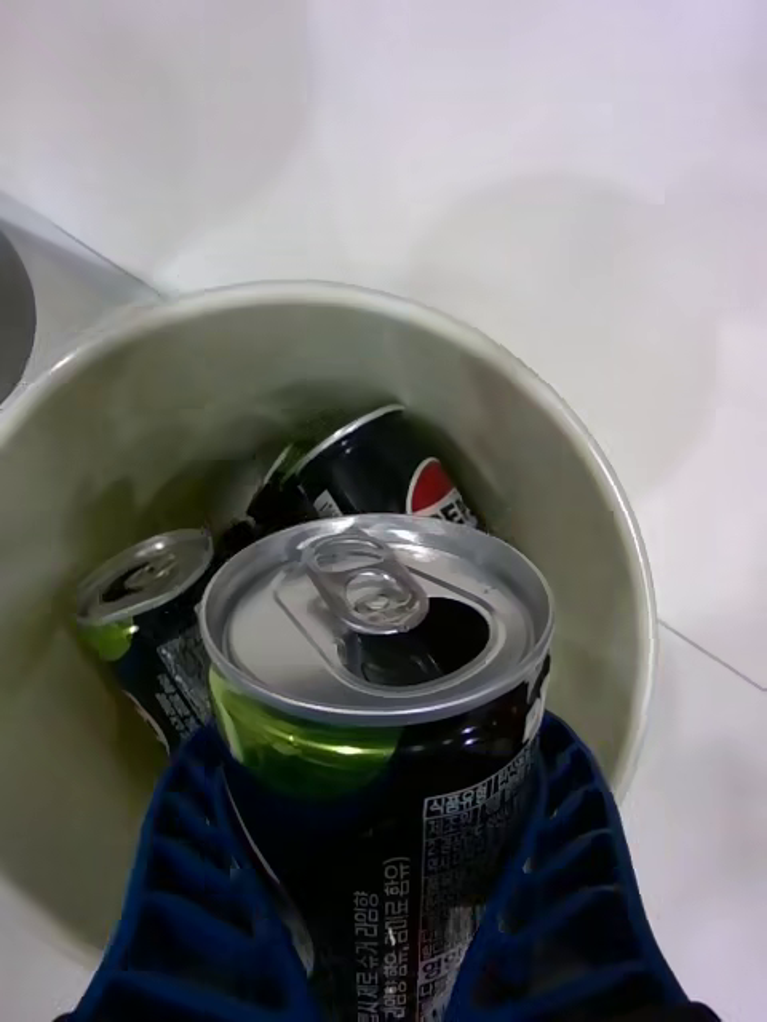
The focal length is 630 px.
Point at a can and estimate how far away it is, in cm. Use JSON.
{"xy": [143, 612], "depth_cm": 20.5}
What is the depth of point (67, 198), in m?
0.38
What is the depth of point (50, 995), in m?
0.38
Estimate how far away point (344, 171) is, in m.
0.40
